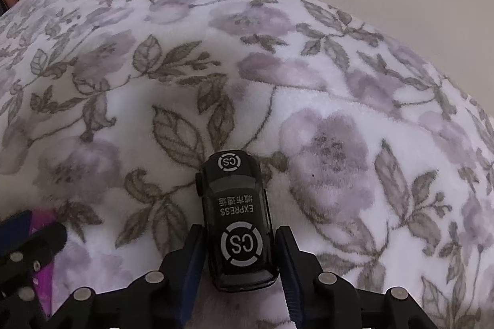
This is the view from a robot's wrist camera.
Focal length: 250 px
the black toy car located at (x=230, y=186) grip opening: 29 millimeters
